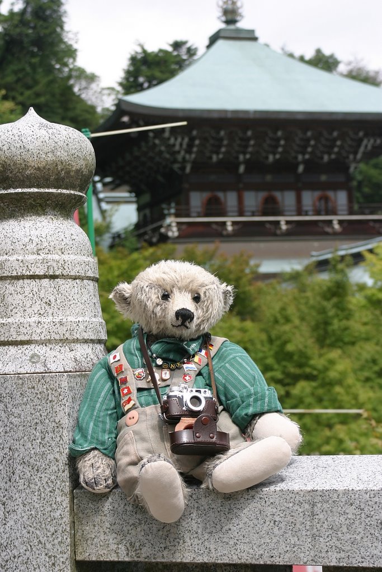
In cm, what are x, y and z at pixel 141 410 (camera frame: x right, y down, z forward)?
(-17, 43, 247)

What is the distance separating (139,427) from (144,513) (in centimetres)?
28

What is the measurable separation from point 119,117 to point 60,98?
773 centimetres

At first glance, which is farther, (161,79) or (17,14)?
(161,79)

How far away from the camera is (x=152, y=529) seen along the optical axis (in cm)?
236

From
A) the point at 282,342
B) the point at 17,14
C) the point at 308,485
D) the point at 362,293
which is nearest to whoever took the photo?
the point at 308,485

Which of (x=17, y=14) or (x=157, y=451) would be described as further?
(x=17, y=14)

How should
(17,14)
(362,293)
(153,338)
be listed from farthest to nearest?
(17,14) → (362,293) → (153,338)

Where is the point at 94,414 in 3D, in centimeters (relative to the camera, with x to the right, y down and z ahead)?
(-34, 45, 251)

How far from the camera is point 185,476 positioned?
243 cm

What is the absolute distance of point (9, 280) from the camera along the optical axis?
265 centimetres

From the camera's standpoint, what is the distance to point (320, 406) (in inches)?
318

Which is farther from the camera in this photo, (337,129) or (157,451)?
(337,129)

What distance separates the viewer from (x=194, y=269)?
267cm

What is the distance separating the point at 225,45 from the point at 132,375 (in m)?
24.4

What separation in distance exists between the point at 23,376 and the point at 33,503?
0.44 metres

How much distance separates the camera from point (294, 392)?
827 cm

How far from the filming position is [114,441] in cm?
253

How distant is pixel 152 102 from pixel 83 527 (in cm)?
1771

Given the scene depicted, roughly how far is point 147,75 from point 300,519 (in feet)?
104

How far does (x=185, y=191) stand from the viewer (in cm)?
2009

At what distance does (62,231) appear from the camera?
2.73m

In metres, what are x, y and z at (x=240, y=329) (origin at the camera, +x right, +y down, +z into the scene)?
(0.70, 0.62, 10.27)
